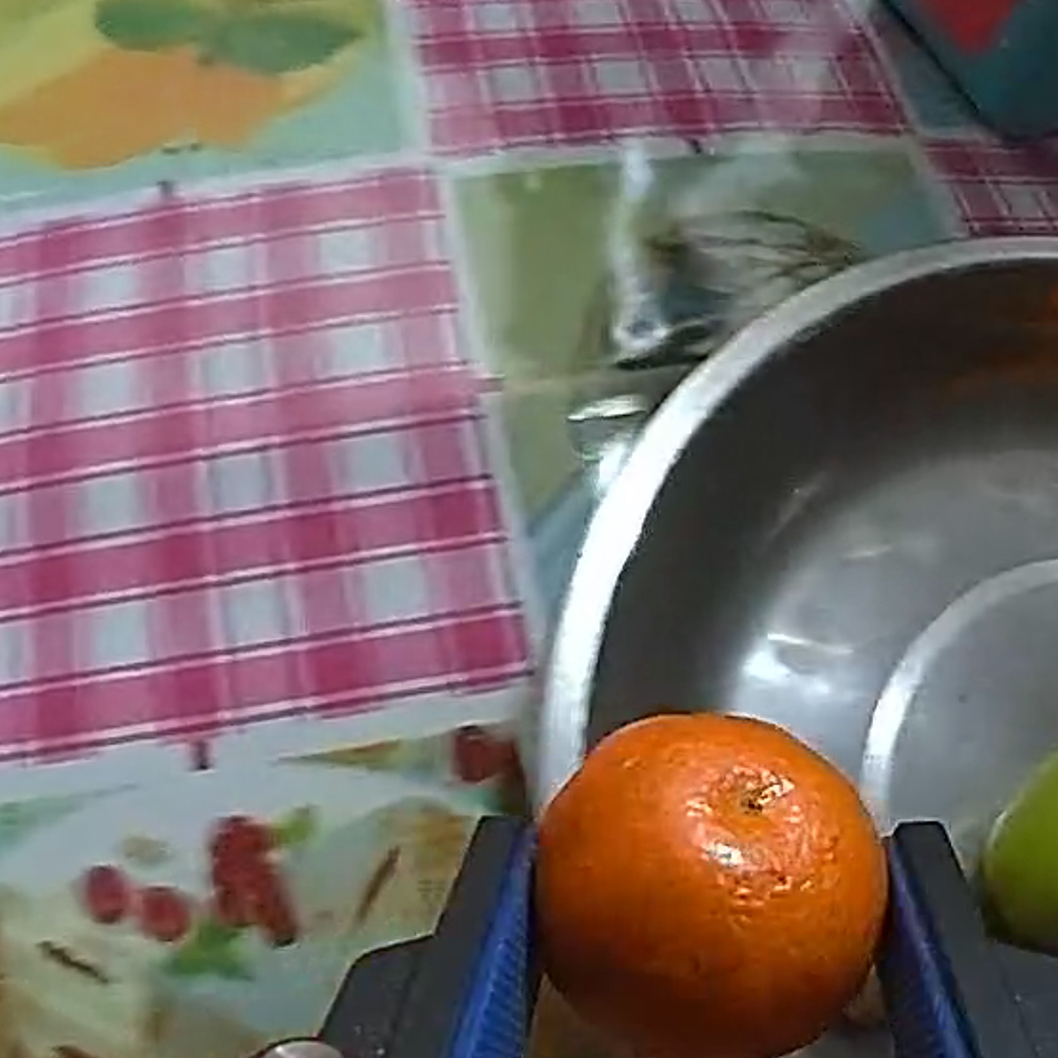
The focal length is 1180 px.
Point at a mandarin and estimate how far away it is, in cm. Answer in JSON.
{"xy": [713, 871], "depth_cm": 9.8}
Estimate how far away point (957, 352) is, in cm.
23.4
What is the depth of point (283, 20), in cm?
26.3
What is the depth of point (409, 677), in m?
0.202
